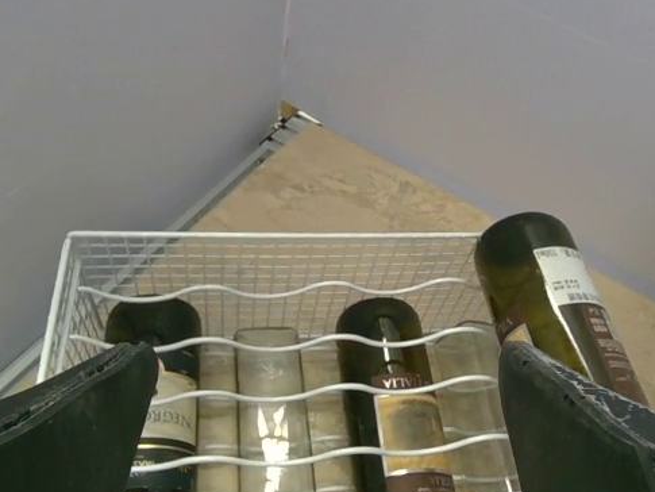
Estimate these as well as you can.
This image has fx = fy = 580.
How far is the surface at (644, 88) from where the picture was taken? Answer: ~50.6 cm
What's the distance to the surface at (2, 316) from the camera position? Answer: ~49.7 cm
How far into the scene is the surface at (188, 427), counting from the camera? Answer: ~40.9 cm
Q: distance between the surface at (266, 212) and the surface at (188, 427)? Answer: ~28.3 cm
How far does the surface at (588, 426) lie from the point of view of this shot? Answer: ~9.1 cm
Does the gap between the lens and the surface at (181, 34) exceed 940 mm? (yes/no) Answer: no
